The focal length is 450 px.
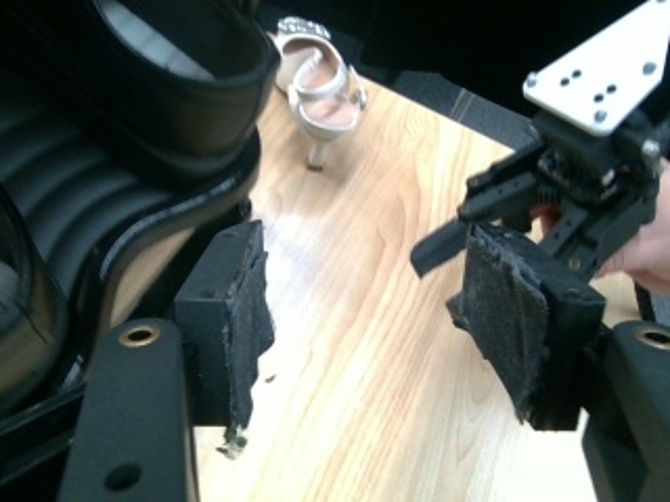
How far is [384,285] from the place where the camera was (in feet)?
1.281

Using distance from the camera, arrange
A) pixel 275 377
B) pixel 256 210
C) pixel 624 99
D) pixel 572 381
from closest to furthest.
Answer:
pixel 572 381
pixel 624 99
pixel 275 377
pixel 256 210

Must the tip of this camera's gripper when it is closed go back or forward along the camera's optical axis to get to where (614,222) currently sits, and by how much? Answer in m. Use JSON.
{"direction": "forward", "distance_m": 0.127}

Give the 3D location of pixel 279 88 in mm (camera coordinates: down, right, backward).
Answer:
(-180, -62, -499)

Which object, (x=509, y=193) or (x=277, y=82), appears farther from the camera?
(x=277, y=82)

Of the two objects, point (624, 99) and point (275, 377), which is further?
point (275, 377)

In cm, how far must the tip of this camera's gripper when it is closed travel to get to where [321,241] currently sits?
29.0

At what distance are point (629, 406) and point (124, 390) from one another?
6.9 centimetres

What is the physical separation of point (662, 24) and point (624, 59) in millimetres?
20

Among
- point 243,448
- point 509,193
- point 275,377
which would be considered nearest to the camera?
point 509,193

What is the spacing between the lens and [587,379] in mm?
76

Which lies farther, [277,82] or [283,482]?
[277,82]

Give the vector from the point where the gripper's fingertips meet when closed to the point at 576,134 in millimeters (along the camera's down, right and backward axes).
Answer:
(-65, 114, -117)

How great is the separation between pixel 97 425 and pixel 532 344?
70 millimetres

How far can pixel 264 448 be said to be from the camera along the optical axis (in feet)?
0.987

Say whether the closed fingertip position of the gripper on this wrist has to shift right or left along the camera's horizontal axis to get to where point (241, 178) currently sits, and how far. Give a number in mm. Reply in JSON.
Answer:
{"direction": "left", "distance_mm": 66}

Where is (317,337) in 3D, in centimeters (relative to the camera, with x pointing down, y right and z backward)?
(6.7, -1.4, -35.2)

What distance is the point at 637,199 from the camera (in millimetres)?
241

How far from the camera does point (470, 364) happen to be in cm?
36.7

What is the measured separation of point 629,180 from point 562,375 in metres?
0.212

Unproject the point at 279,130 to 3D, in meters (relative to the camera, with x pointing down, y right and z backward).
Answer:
(-0.124, -0.058, -0.465)

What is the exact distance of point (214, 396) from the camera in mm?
77

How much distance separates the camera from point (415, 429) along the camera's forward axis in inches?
12.97

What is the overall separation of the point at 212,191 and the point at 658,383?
0.246 meters

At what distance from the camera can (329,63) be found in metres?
0.425

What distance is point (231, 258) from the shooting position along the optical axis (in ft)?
0.288

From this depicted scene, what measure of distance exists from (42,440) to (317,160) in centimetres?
39.6
